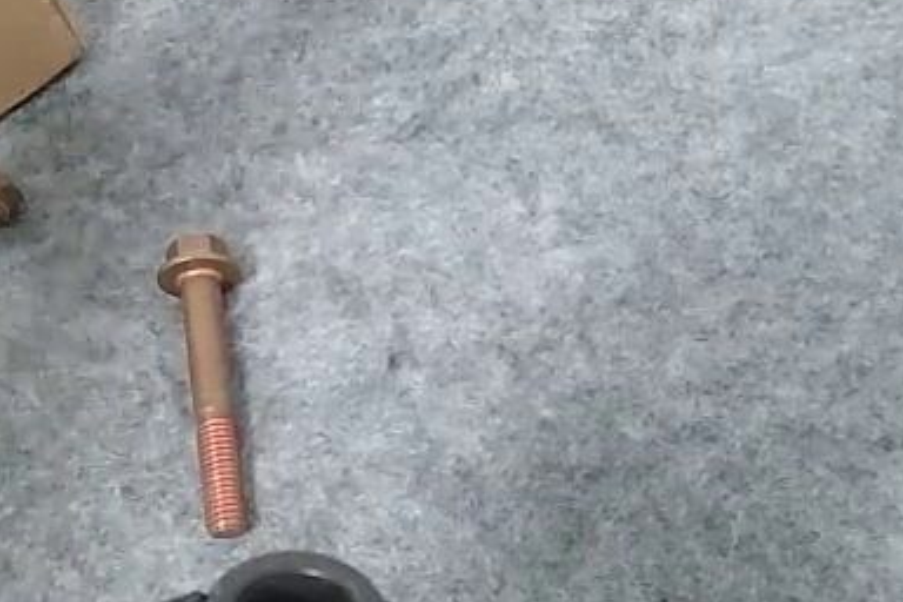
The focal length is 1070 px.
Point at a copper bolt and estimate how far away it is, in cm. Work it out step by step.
Pixel: (198, 271)
Edge pixels: (198, 235), (207, 529)
Apparent size = √((207 − 198)² + (529 − 235)²) = 294 px
Real size ≈ 7.1 cm
Depth = focal length × real size / apparent size = 1070 × 7.1 / 294 = 25.8 cm
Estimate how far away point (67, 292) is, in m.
0.276
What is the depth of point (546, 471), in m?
0.230
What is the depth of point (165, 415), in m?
0.256
